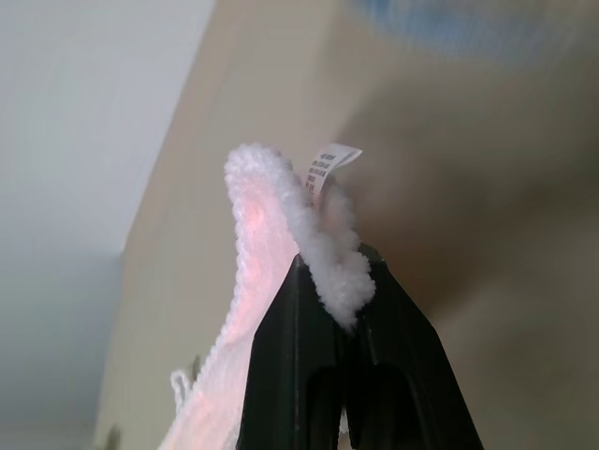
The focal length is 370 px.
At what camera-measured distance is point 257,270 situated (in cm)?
15.1

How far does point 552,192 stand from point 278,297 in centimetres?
7.4

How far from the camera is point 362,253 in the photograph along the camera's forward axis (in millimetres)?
73

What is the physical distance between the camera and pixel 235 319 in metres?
0.18

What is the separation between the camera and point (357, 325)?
62 millimetres

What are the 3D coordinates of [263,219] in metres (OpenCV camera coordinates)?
(-0.011, -0.001, 0.128)

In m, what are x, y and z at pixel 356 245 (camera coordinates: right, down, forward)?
(0.012, 0.004, 0.074)

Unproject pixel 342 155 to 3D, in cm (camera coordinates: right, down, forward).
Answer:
(1.4, -2.1, 11.3)

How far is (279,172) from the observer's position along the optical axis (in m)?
0.09

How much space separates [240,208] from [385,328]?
0.09 meters

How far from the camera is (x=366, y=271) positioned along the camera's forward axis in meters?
0.07

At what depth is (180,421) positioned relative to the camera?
22.6 cm

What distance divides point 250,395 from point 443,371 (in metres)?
0.03

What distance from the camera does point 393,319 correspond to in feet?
0.20

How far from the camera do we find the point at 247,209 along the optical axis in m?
0.13
